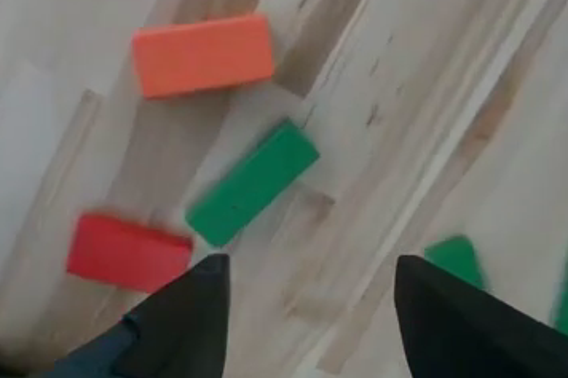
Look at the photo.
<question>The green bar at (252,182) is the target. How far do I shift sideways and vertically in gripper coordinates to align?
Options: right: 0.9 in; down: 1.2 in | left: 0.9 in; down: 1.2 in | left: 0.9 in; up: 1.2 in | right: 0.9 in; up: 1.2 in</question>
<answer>left: 0.9 in; down: 1.2 in</answer>
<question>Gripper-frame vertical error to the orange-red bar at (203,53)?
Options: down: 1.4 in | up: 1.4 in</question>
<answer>up: 1.4 in</answer>
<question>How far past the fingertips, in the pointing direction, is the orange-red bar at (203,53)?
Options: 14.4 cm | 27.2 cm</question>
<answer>14.4 cm</answer>
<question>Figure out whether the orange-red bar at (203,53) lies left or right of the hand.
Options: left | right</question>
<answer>left</answer>
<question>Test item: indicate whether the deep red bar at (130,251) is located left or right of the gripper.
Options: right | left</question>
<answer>left</answer>
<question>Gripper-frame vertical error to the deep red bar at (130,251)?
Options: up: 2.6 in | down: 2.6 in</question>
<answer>down: 2.6 in</answer>
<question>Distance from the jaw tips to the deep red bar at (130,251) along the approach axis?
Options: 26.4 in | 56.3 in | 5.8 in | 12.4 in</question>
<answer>5.8 in</answer>
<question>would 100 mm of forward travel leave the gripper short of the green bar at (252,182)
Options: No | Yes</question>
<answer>Yes</answer>
